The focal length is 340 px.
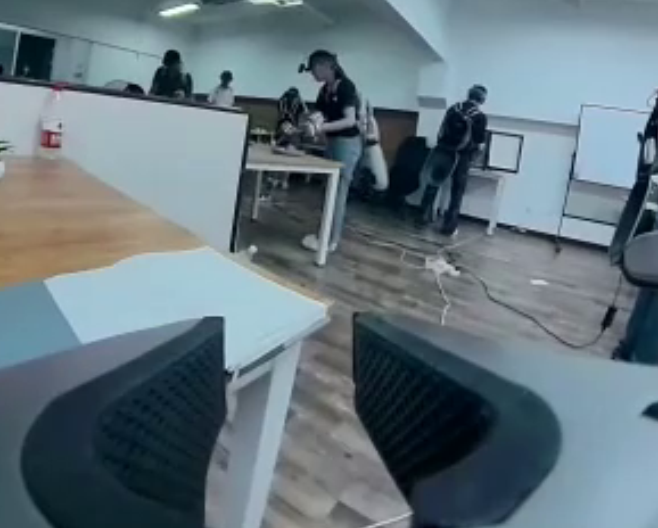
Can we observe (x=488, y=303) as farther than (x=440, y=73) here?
No

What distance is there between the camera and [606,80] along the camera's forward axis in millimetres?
3122

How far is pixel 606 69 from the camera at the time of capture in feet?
10.106

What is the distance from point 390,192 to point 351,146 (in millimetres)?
2119

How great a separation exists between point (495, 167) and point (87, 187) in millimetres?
3975

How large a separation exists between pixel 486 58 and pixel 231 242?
3.975 m

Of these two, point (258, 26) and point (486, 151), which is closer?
point (486, 151)

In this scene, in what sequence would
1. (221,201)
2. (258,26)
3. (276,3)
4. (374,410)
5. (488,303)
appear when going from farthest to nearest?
(258,26), (276,3), (488,303), (221,201), (374,410)

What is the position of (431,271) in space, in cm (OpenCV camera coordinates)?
(77.6, 7.8, 266.6)

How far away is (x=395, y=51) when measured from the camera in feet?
13.889

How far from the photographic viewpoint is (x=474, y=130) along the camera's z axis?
3.374 metres

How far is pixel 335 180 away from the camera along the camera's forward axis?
7.380 ft

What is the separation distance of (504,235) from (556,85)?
1919 mm

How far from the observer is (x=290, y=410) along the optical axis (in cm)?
122.9

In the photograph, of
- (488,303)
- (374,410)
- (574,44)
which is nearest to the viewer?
(374,410)

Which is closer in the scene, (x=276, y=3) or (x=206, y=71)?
(x=276, y=3)

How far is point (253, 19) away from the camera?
4.650 m

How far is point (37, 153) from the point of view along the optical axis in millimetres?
777

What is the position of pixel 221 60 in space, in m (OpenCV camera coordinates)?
(-1.827, -3.412, 4.951)

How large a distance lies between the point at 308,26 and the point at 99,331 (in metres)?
5.607

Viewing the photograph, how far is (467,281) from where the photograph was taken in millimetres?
2576

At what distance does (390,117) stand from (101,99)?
4.292 meters

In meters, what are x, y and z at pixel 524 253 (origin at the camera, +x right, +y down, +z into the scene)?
(2.002, -0.018, 3.412)
